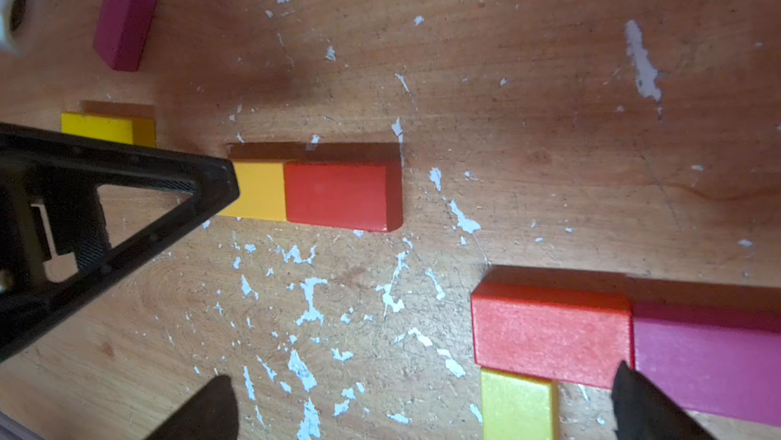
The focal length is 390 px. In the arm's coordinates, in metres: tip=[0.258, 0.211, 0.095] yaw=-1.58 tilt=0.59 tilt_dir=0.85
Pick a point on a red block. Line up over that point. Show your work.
Red block: at (549, 333)
Spot straight below the gripper: (507, 292)
Gap right in the image ≈ 0.017 m
Gap up in the image ≈ -0.012 m
Image right, in the arm's axes = (cos(yaw), sin(yaw)) = (cos(-1.58), sin(-1.58)) = (-0.009, -1.000)
Image up, in the arm's axes = (-sin(yaw), cos(yaw)) = (1.000, -0.009)
Move = gap right * image right + gap up * image up = 0.017 * (-0.009, -1.000) + (-0.012) * (1.000, -0.009) = (-0.012, -0.017) m
New position = tip + move = (0.258, 0.211) + (-0.012, -0.017) = (0.246, 0.194) m
Length of the move = sqrt((-0.012)^2 + (-0.017)^2) = 0.021 m
Lined up before the move (within 0.02 m)? 0.021 >= 0.02, so no
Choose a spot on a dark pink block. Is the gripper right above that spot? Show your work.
Dark pink block: at (763, 367)
Spot straight below the gripper: (507, 292)
Gap right in the image ≈ 0.081 m
Gap up in the image ≈ -0.008 m
Image right, in the arm's axes = (cos(yaw), sin(yaw)) = (cos(-1.58), sin(-1.58)) = (-0.009, -1.000)
Image up, in the arm's axes = (-sin(yaw), cos(yaw)) = (1.000, -0.009)
Move = gap right * image right + gap up * image up = 0.081 * (-0.009, -1.000) + (-0.008) * (1.000, -0.009) = (-0.009, -0.081) m
New position = tip + move = (0.258, 0.211) + (-0.009, -0.081) = (0.249, 0.130) m
Length of the move = sqrt((-0.009)^2 + (-0.081)^2) = 0.081 m
Lined up (within 0.02 m)? 0.081 >= 0.02, so no
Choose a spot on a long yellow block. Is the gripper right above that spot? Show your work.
Long yellow block: at (517, 399)
Spot straight below the gripper: (507, 292)
Gap right in the image ≈ 0.005 m
Gap up in the image ≈ -0.041 m
Image right, in the arm's axes = (cos(yaw), sin(yaw)) = (cos(-1.58), sin(-1.58)) = (-0.009, -1.000)
Image up, in the arm's axes = (-sin(yaw), cos(yaw)) = (1.000, -0.009)
Move = gap right * image right + gap up * image up = 0.005 * (-0.009, -1.000) + (-0.041) * (1.000, -0.009) = (-0.041, -0.005) m
New position = tip + move = (0.258, 0.211) + (-0.041, -0.005) = (0.217, 0.206) m
Length of the move = sqrt((-0.041)^2 + (-0.005)^2) = 0.041 m
Lined up (within 0.02 m)? 0.041 >= 0.02, so no
